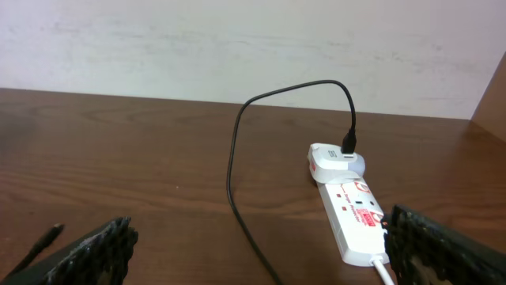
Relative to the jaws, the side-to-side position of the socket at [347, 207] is 0.114 metres to the right.
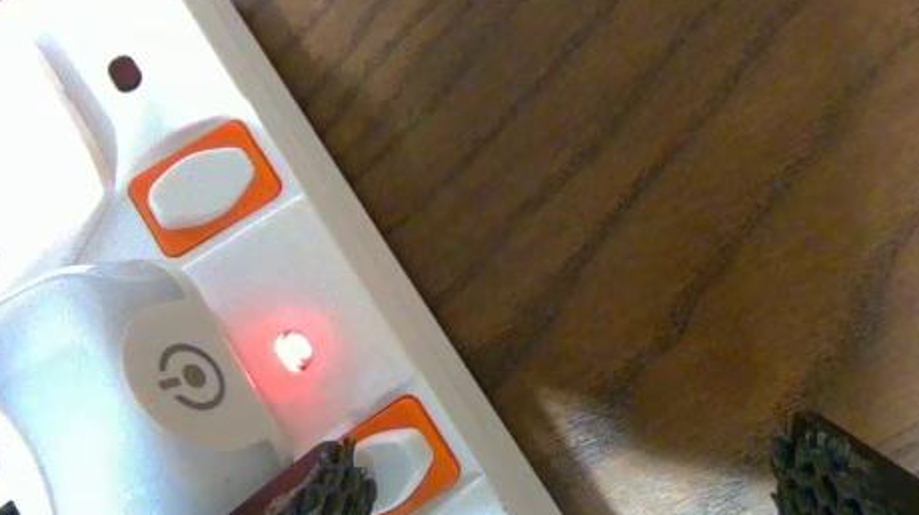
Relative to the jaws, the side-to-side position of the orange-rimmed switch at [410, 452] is 0.021 metres to the left.
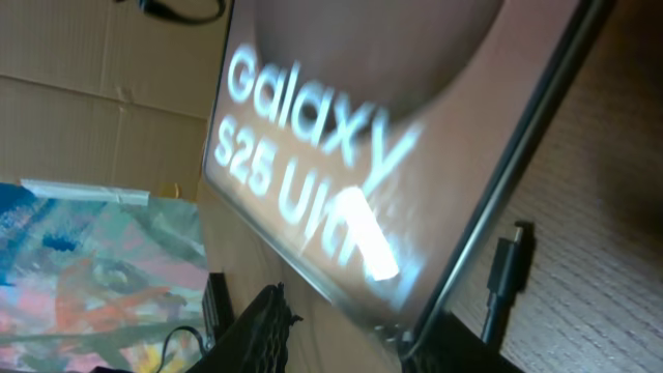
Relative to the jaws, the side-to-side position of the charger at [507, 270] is 0.074 metres to the right.
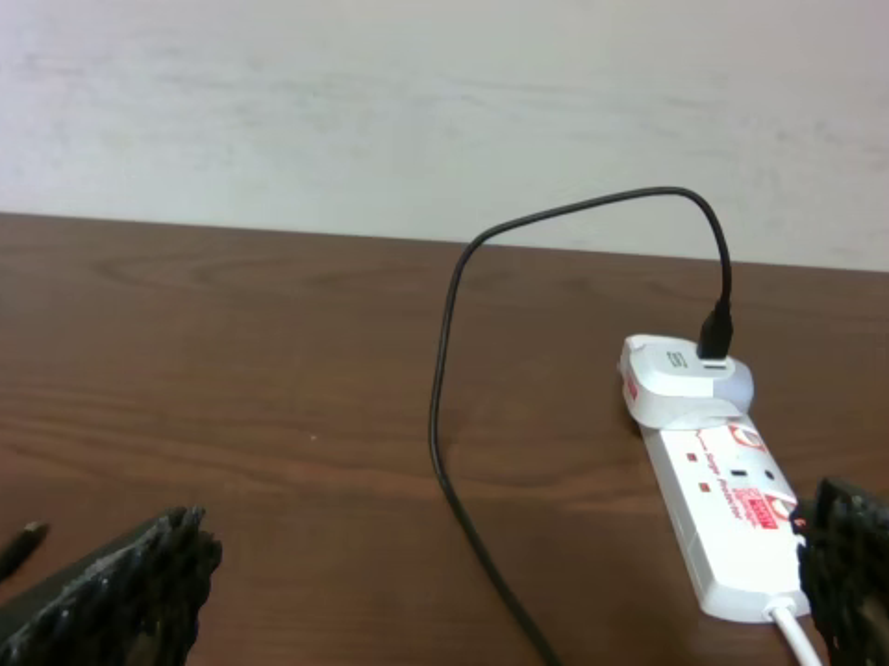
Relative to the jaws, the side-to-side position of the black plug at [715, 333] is 0.128 metres to the right.
